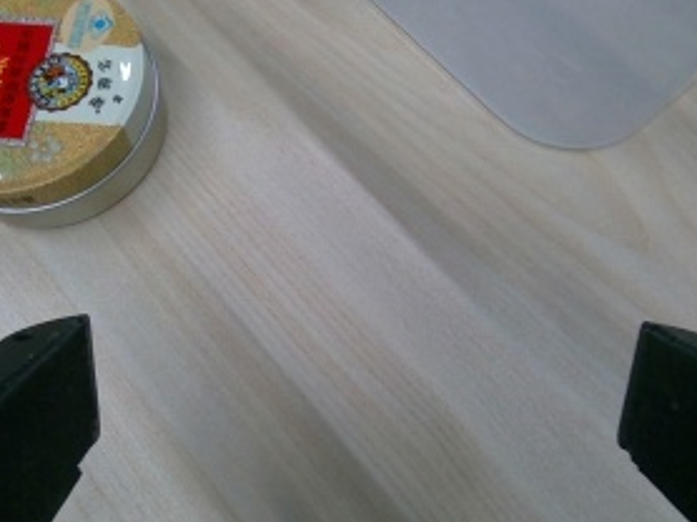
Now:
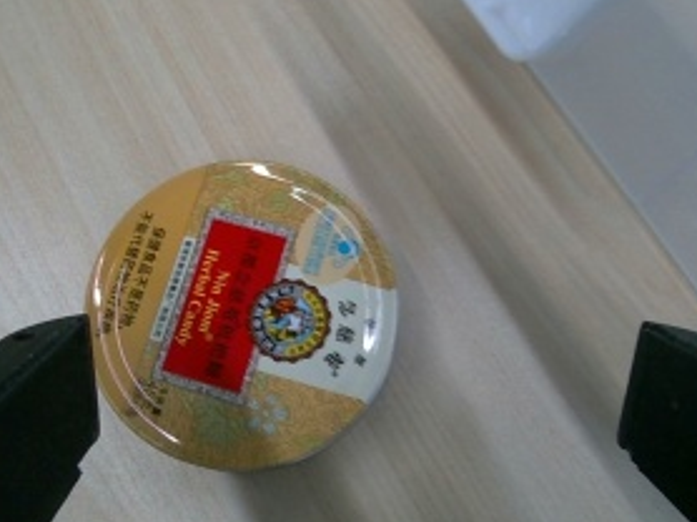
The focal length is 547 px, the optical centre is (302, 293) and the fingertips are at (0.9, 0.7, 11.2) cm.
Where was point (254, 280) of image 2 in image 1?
[28, 59]
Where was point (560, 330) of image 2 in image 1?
[311, 88]
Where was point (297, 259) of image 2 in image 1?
[62, 39]
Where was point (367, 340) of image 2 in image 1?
[122, 84]
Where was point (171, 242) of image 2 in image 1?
out of view
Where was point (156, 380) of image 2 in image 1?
out of view
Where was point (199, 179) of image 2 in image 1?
out of view
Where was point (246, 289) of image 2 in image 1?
[23, 66]
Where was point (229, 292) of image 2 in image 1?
[9, 70]
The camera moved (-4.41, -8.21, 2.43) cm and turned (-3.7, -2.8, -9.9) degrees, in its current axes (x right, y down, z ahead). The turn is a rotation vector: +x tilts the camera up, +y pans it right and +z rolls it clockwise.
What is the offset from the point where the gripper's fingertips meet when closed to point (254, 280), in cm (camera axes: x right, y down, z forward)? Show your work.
Same point in image 1: (28, 59)
Lens distortion: small
Without the rotation = (28, 59) rotated by (3.7, 2.8, 9.9) degrees = (100, -21)
Shift in y = -21 - 280 = -301 px
Pixels from centre = -21 - 293 = -314 px
Depth = (focal length * move down - pixels from centre * move ahead) / shift = (547 * (-8.21) - (-314) * 2.43) / (-301) = (-4490.87 - (-763.02)) / (-301) = -3727.85 / (-301) = 12.4 cm
Right of the camera = (x - centre x) * depth / focal length = (254 - 302) * 12.4 / 547 = -1.1 cm
Down from the camera = (y - centre y) * depth / focal length = (280 - 293) * 12.4 / 547 = -0.3 cm
From the fingertips = (right, down, depth) - fingertips = (-1.1, -0.3, 12.4) - (0.9, 0.7, 11.2) = (-2.0, -1.0, 1.2) cm
Between the fingers? maybe
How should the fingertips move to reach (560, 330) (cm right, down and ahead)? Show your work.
Same point in image 1: (311, 88)
Lens distortion: small
Without the rotation = (311, 88) rotated by (3.7, 2.8, 9.9) degrees = (378, 53)
Shift in y = 53 - 330 = -277 px
Pixels from centre = 53 - 293 = -240 px
Depth = (focal length * move down - pixels from centre * move ahead) / shift = (547 * (-8.21) - (-240) * 2.43) / (-277) = (-4490.87 - (-583.2)) / (-277) = -3907.67 / (-277) = 14.1 cm
Right of the camera = (x - centre x) * depth / focal length = (560 - 302) * 14.1 / 547 = 6.7 cm
Down from the camera = (y - centre y) * depth / focal length = (330 - 293) * 14.1 / 547 = 1.0 cm
From the fingertips = (right, down, depth) - fingertips = (6.7, 1.0, 14.1) - (0.9, 0.7, 11.2) = (5.8, 0.3, 2.9) cm
Between the fingers? no
